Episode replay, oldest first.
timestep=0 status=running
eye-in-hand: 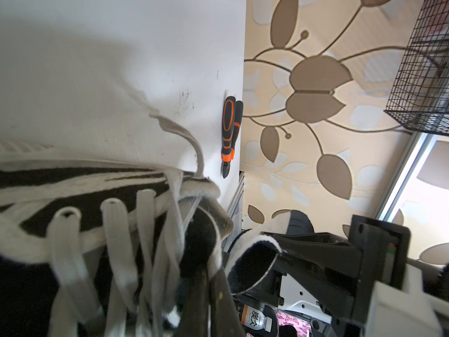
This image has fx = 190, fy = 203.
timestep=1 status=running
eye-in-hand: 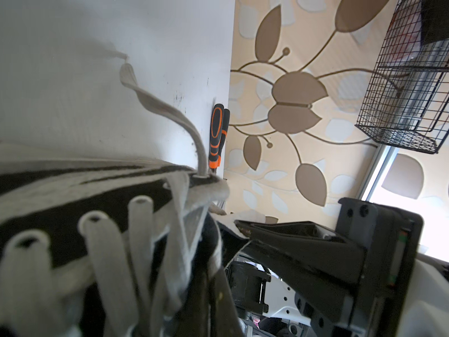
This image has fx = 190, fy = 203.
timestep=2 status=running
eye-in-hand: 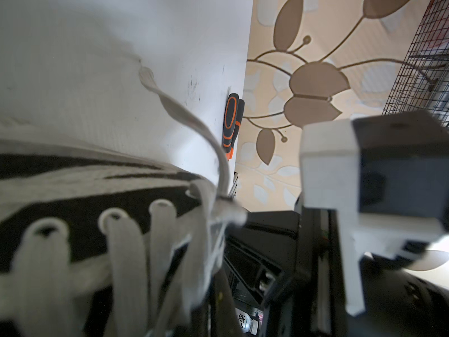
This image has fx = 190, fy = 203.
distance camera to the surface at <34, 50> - 7 centimetres.
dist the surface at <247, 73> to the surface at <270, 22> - 11 centimetres.
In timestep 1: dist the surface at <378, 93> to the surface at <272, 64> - 25 centimetres.
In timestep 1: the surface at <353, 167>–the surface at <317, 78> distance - 25 centimetres.
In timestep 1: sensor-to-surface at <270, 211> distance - 68 centimetres.
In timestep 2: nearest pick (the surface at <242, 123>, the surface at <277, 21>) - The surface at <277, 21>.
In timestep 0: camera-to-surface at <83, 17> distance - 10 centimetres.
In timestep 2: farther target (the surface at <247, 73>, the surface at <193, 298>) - The surface at <247, 73>.
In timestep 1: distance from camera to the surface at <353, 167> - 55 centimetres.
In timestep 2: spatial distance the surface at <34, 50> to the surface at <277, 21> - 51 centimetres.
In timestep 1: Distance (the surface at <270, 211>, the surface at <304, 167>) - 19 centimetres.
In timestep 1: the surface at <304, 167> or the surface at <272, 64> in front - The surface at <272, 64>.
